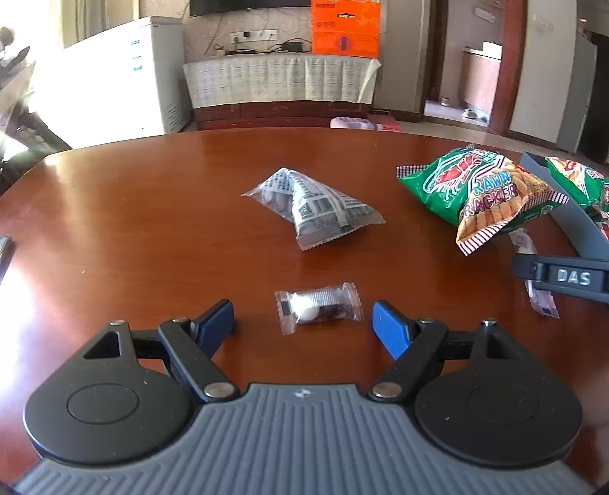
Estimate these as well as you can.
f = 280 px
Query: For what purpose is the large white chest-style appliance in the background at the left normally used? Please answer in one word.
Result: Freezing
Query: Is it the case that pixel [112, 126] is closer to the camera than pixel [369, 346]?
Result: no
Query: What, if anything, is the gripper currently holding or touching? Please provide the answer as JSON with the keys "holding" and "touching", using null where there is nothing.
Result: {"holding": null, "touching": null}
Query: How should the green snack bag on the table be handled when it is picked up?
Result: Grip gently to avoid crushing the contents.
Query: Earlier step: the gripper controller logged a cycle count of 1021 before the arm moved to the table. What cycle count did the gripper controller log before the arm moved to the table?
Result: 1021 cycles
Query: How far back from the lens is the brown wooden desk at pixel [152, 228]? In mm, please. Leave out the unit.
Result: 234
